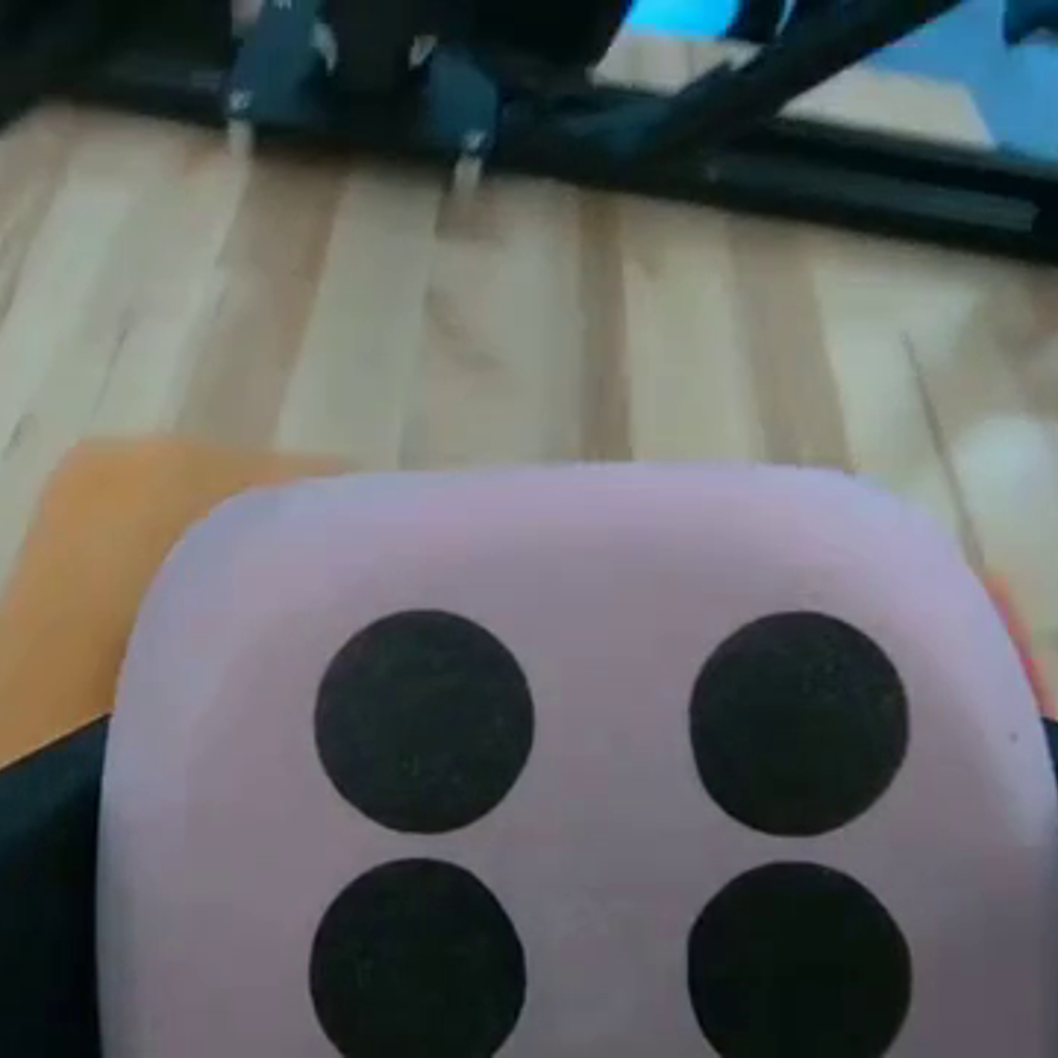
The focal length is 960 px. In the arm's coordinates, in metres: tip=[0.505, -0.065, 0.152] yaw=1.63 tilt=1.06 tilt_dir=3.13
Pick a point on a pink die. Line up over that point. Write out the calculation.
Pink die: pixel (580, 780)
Spot straight below the gripper: (561, 704)
Gap right in the image ≈ -0.005 m
Gap up in the image ≈ -0.023 m
Image right, in the arm's axes = (cos(yaw), sin(yaw)) = (cos(1.63), sin(1.63)) = (-0.059, 0.998)
Image up, in the arm's axes = (-sin(yaw), cos(yaw)) = (-0.998, -0.059)
Move = gap right · image right + gap up · image up = -0.005 · (-0.059, 0.998) + (-0.023) · (-0.998, -0.059) = (0.023, -0.004) m
Goal = tip + move = (0.505, -0.065) + (0.023, -0.004) = (0.528, -0.069) m
Length of the move = √(0.023² + (-0.004)²) = 0.023 m
Already lined up (within 0.02 m)? 0.023 ≥ 0.02, so no
